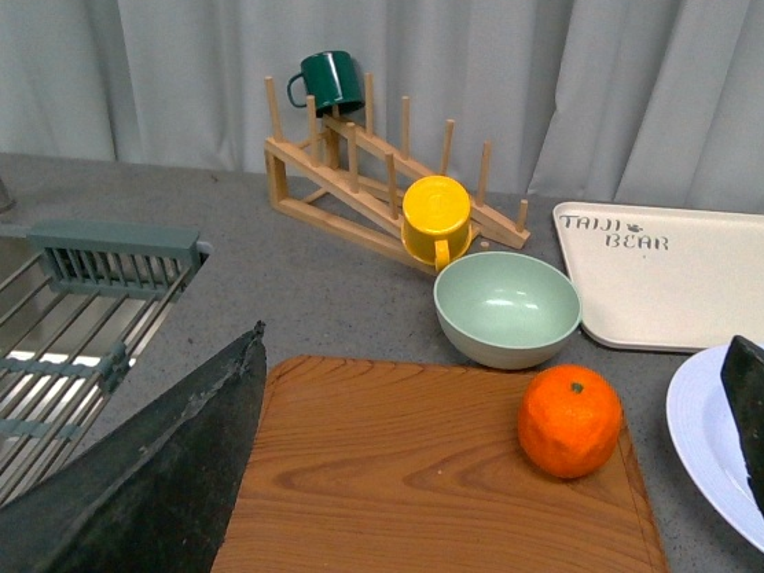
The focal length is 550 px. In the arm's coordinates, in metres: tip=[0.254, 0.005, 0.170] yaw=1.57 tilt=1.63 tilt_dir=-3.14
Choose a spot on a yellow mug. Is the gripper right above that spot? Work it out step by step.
Yellow mug: at (437, 219)
Going straight down, the gripper lands: below the image
Offset right in the image ≈ -0.007 m
Offset up in the image ≈ 0.407 m
Image right, in the arm's axes = (cos(yaw), sin(yaw)) = (cos(1.57), sin(1.57)) = (0.001, 1.000)
Image up, in the arm's axes = (-sin(yaw), cos(yaw)) = (-1.000, 0.001)
Move = offset right × image right + offset up × image up = -0.007 × (0.001, 1.000) + 0.407 × (-1.000, 0.001) = (-0.407, -0.007) m
Goal = tip + move = (0.254, 0.005) + (-0.407, -0.007) = (-0.153, -0.002) m
Distance to move = √((-0.407)² + (-0.007)²) = 0.407 m
Lined up (within 0.02 m)? 0.407 ≥ 0.02, so no
